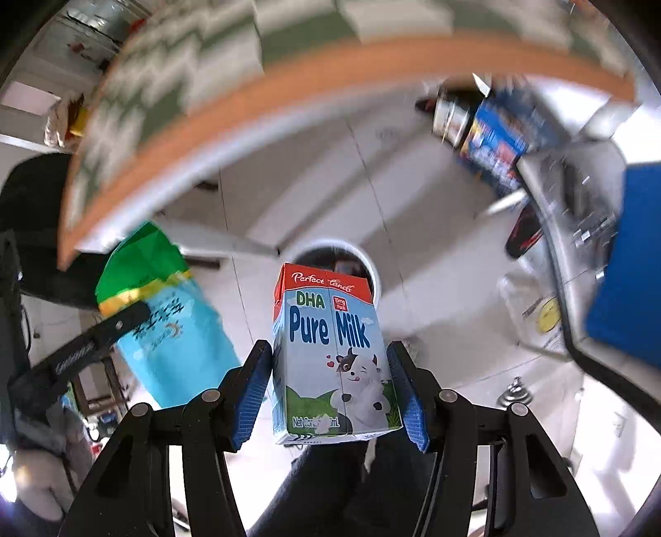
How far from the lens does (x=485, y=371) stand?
72.1 cm

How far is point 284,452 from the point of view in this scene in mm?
893

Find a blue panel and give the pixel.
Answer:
(631, 256)

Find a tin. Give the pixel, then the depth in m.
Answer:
(496, 135), 0.473 m

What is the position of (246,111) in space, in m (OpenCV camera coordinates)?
(-0.057, -0.115, 0.138)

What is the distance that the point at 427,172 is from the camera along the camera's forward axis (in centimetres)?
77.7

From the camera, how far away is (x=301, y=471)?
1.228ft

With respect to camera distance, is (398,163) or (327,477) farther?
(398,163)

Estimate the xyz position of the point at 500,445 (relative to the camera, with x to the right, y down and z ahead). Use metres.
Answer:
(0.056, 0.054, 0.056)

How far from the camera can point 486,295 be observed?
72.8 centimetres

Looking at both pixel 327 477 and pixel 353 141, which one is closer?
pixel 327 477

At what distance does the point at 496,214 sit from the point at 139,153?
36.99 inches

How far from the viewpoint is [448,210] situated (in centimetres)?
76.2

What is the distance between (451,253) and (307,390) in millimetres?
796

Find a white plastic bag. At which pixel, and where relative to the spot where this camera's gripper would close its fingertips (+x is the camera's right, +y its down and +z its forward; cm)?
(533, 319), offset (63.6, 8.3, 46.7)

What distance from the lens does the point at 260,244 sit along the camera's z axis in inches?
30.44

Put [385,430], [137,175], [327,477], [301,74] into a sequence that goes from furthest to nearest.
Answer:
[327,477] > [137,175] > [301,74] > [385,430]

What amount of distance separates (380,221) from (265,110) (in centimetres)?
72.1

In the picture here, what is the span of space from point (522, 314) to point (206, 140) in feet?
2.844

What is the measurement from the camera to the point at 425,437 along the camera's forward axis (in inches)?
2.50

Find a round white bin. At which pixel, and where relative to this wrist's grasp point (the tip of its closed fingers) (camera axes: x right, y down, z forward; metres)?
(364, 256), offset (0.077, -0.092, 0.440)
